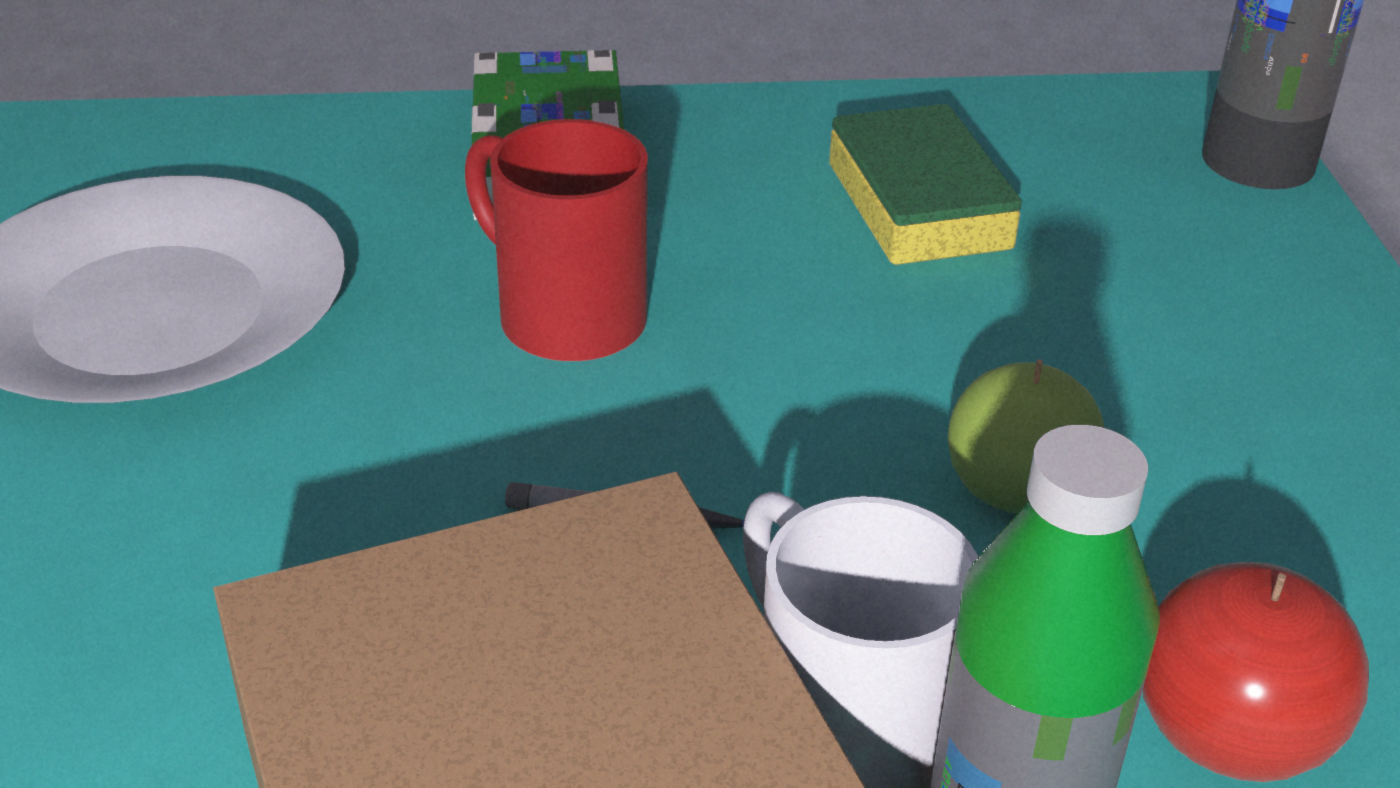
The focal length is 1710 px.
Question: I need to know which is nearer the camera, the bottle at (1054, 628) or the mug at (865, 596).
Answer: The bottle

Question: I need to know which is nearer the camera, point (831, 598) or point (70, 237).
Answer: Point (831, 598)

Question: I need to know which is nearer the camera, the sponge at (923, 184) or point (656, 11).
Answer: The sponge at (923, 184)

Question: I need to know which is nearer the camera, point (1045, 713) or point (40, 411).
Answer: Point (1045, 713)

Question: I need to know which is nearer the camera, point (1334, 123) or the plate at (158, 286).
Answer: The plate at (158, 286)

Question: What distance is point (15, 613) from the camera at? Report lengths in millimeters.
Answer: Approximately 643 mm

